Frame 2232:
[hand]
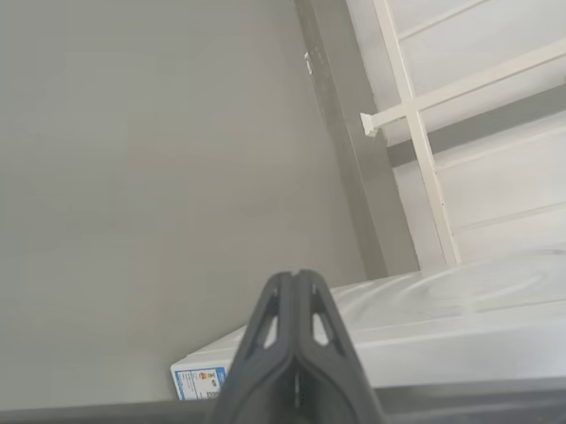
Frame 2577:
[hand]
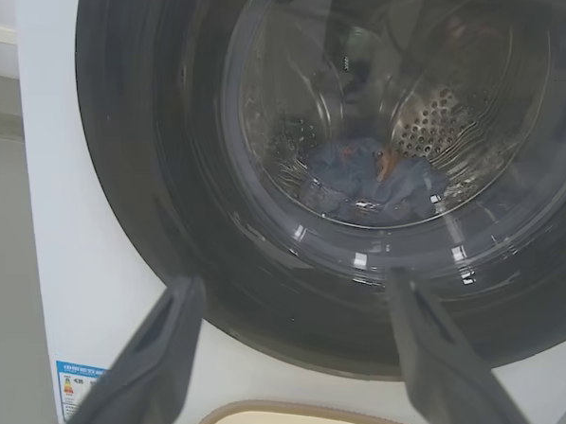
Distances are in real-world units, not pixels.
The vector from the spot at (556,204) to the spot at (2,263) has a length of 80.1 cm.
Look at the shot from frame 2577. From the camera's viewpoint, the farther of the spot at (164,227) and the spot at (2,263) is the spot at (2,263).
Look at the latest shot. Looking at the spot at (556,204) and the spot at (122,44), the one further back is the spot at (556,204).
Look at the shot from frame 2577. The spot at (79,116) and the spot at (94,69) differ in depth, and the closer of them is the spot at (94,69).
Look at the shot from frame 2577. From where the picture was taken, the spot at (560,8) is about 30.1 cm away.
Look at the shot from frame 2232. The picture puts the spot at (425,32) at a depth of 107.6 cm.
